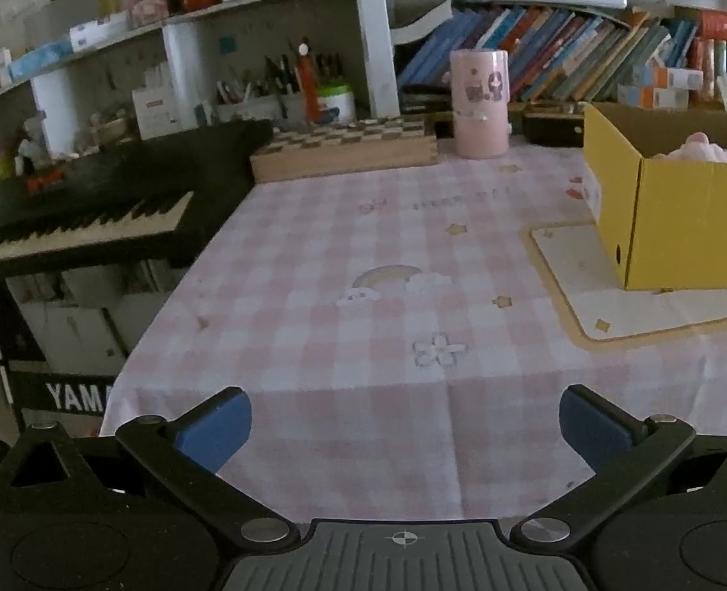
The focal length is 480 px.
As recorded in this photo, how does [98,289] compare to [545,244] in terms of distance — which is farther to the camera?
[98,289]

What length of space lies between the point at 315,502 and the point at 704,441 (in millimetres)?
383

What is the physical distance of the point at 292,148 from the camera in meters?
0.699

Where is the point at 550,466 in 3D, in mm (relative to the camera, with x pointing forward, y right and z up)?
(356, 151, -143)

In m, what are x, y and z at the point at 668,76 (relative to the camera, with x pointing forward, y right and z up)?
(0.702, 0.570, 0.414)

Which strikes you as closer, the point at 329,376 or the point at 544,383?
the point at 544,383

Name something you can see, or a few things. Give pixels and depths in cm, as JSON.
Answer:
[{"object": "box", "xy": [726, 211], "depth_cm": 29.5}]

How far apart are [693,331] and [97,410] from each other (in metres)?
1.137

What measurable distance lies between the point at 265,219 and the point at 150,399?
0.987 feet

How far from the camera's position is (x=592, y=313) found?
344mm

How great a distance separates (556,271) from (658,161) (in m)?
0.140

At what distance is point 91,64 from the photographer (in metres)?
1.014

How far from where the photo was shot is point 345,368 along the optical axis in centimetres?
34.2

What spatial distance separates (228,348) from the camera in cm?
38.1

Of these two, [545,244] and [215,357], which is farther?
[545,244]

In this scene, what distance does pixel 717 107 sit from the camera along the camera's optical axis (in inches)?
28.07

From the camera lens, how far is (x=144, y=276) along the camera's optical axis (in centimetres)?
110.8

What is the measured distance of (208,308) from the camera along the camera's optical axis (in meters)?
0.438
